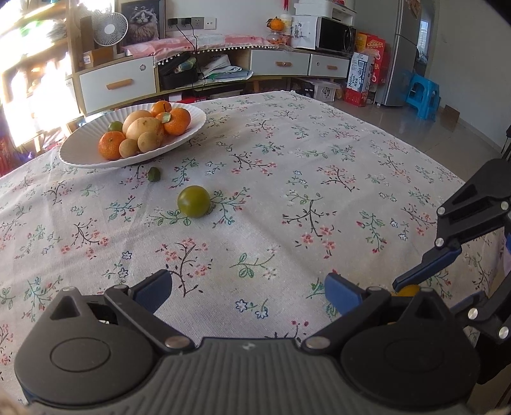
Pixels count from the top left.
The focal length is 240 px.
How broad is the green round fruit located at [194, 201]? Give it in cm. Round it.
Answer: Probably around 3cm.
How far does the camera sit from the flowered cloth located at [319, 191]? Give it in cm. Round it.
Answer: About 24cm.
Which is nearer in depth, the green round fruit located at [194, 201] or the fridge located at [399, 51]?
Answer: That's the green round fruit.
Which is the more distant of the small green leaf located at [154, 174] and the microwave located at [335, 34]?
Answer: The microwave, by depth.
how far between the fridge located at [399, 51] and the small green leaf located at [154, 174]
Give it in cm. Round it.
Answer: I'd say 232cm.
